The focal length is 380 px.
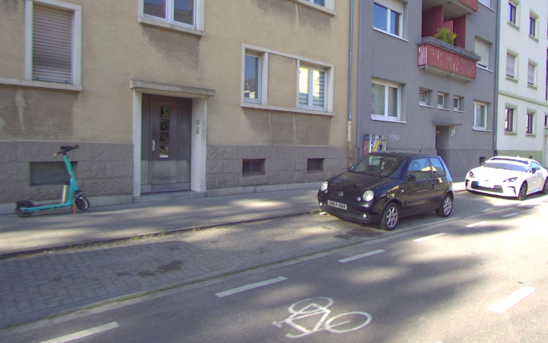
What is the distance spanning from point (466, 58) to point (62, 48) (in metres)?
16.1

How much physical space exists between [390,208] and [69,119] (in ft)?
21.2

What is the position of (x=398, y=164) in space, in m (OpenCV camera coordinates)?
(3.00, -0.16, 9.02)

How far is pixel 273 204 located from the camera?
29.1ft

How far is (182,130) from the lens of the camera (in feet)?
30.8

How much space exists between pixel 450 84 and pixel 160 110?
13524 millimetres

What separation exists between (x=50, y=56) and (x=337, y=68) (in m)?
8.10

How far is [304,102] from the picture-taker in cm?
1183

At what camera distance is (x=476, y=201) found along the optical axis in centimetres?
1096

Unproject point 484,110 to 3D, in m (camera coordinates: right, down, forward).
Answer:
(11.47, -3.18, 20.14)

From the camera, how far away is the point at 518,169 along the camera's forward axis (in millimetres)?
12318

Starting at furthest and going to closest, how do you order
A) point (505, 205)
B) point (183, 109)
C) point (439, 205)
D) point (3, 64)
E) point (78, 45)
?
point (505, 205)
point (183, 109)
point (439, 205)
point (78, 45)
point (3, 64)

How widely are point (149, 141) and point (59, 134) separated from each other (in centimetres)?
193

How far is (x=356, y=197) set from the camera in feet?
23.8

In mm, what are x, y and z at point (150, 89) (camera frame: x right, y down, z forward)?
(-2718, -1749, 8371)

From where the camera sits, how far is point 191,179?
959 centimetres

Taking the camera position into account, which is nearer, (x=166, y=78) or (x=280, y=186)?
(x=166, y=78)

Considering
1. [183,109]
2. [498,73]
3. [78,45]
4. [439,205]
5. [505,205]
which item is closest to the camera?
[78,45]

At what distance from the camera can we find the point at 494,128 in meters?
20.1

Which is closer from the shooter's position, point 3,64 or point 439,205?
point 3,64

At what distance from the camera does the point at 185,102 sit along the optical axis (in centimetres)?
937

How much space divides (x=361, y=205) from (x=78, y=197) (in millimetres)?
5307
